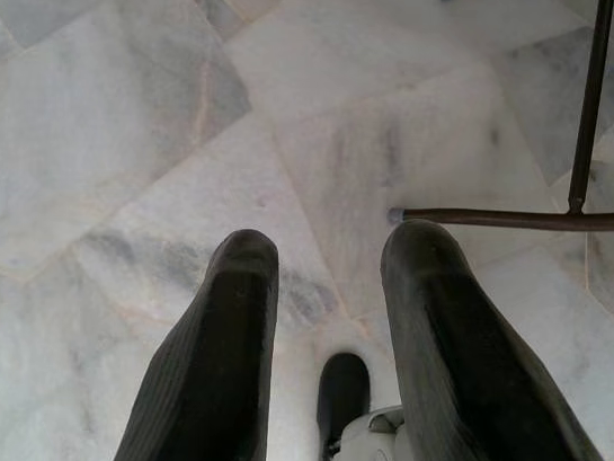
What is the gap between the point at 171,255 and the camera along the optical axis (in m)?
0.663

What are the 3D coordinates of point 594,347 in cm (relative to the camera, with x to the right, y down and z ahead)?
(40.8, 16.6, 65.7)

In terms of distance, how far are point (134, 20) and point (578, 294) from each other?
0.828 m

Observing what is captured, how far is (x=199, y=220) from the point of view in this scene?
2.209 ft

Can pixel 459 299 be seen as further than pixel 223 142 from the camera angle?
No

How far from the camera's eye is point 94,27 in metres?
0.766

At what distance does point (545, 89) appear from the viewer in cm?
74.0

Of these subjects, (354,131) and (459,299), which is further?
(354,131)

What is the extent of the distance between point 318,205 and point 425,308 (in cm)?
60.8

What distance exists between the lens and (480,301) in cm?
7.0

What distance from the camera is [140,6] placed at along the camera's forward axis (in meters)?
0.772

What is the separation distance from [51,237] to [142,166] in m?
0.168

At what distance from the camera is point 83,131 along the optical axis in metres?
0.706

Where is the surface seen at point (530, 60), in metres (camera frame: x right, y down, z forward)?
(0.370, -0.282, 0.756)

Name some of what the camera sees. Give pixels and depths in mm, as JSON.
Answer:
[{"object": "floor", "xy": [105, 122], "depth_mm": 709}]

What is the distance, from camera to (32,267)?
0.657m

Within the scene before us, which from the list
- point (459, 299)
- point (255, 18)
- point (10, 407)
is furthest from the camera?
point (255, 18)

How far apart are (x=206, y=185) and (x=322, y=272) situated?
0.216m
